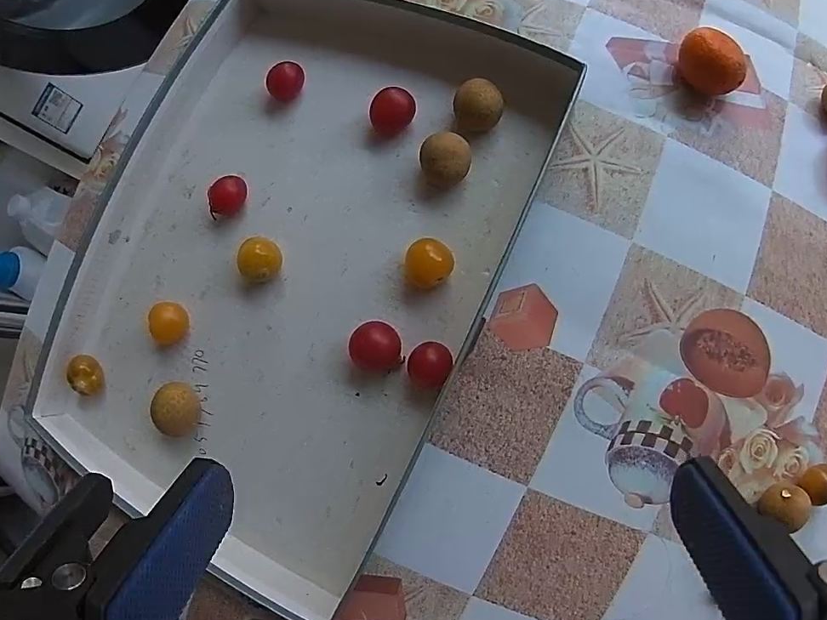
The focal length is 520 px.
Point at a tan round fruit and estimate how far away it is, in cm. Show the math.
Position in the image: (446, 157)
Edges: (445, 131), (445, 187)
Apparent span = 187 - 131 = 56 px
Real span ≈ 2.6 cm
Distance from the camera = focal length · real span / apparent span = 520 · 2.6 / 56 = 24.1 cm
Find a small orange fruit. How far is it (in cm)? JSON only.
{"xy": [710, 61], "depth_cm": 22.0}
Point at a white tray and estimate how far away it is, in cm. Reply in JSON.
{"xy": [318, 446], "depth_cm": 23.9}
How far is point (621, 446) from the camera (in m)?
0.232
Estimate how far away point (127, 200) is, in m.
0.249
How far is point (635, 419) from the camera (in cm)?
23.3
